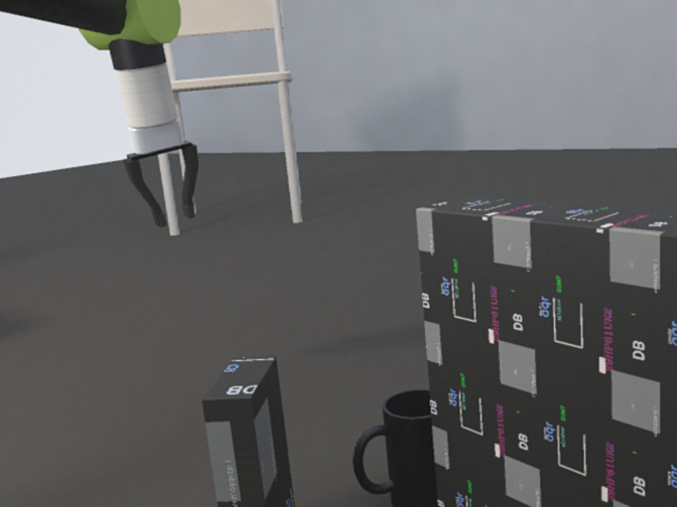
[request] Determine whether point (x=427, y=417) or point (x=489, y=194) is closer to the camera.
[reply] Point (x=427, y=417) is nearer the lens.
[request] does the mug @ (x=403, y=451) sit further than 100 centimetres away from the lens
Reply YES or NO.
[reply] NO
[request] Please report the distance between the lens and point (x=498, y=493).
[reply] Close to 52.0 centimetres.
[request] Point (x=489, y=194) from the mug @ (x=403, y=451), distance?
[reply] Roughly 189.0 centimetres.
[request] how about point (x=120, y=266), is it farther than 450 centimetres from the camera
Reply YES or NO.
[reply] NO
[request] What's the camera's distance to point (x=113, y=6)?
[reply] Depth: 91.3 centimetres.
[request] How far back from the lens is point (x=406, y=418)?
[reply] 67.9 centimetres or so.
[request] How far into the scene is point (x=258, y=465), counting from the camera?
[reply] It's about 60.9 centimetres away.
